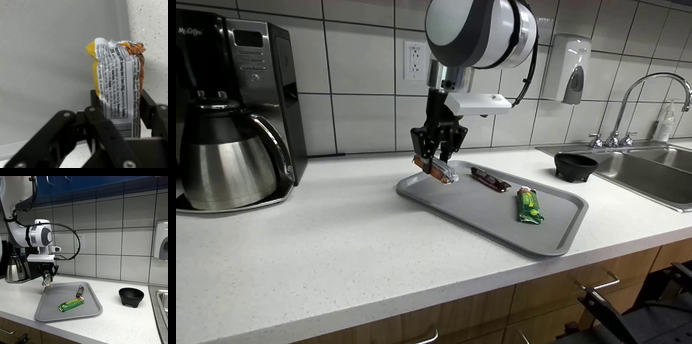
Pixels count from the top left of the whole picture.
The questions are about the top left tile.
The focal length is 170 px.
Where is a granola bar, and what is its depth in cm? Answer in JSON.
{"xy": [117, 70], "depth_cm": 13.5}
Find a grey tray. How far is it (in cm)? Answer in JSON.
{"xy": [34, 60], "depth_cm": 23.1}
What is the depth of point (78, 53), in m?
0.229
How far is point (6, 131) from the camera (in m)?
0.285
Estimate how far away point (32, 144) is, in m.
0.090
